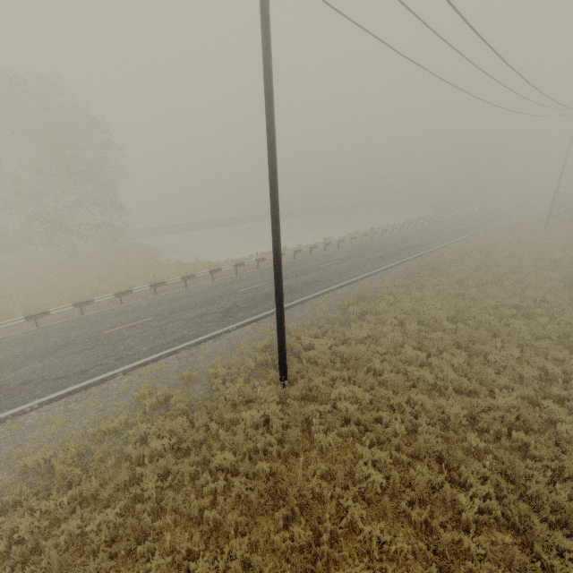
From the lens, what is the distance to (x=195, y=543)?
5539mm

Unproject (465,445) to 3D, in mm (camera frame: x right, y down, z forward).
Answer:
(4486, 3991, 7195)

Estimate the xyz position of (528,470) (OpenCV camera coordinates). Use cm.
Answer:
(542, 411, 641)

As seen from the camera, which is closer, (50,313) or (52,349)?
(52,349)

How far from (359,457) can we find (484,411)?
416 cm

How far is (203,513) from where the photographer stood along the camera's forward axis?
614 cm

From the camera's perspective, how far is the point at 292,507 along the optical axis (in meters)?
6.02

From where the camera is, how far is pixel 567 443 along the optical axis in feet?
23.2

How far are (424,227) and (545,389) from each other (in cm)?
3232

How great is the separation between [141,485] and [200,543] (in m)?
2.00

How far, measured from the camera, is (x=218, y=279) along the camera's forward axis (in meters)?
20.8

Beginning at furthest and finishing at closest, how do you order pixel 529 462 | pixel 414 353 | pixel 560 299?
pixel 560 299, pixel 414 353, pixel 529 462

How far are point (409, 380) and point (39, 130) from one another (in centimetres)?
3341

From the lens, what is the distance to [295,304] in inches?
630

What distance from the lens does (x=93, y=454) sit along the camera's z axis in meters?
7.05

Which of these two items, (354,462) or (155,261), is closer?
(354,462)

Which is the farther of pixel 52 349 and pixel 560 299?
pixel 560 299

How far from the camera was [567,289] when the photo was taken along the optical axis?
16000 mm

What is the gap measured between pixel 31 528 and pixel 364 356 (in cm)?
956

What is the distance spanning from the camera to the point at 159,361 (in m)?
11.4

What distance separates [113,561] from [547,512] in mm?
8288

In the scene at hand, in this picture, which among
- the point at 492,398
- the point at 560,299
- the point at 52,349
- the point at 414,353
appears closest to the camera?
the point at 492,398

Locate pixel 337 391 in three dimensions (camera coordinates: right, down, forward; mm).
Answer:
(1538, 3199, 8711)
